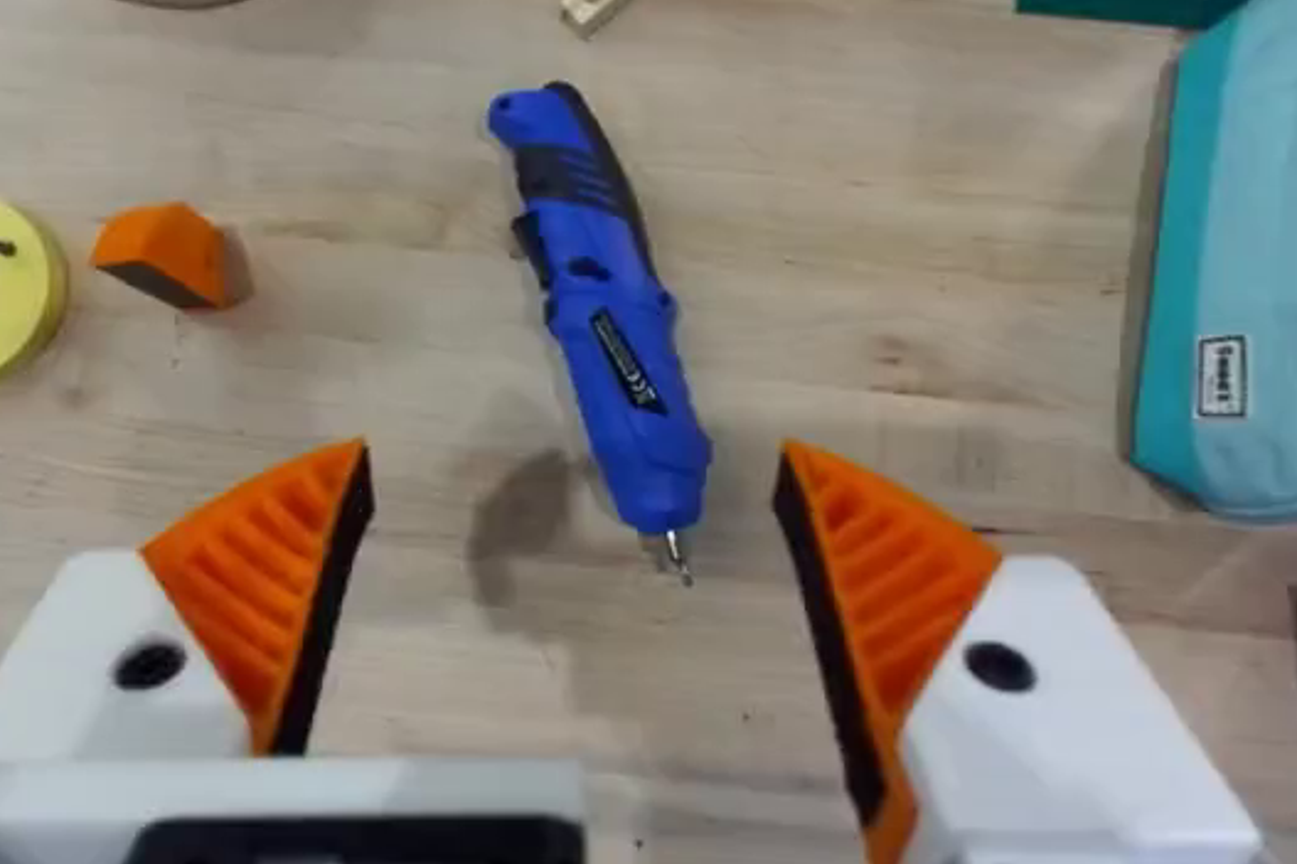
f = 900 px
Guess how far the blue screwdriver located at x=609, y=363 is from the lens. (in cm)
37.1 centimetres.
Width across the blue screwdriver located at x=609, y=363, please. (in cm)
5.3 centimetres.
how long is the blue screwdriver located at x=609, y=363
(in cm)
19.9 centimetres.
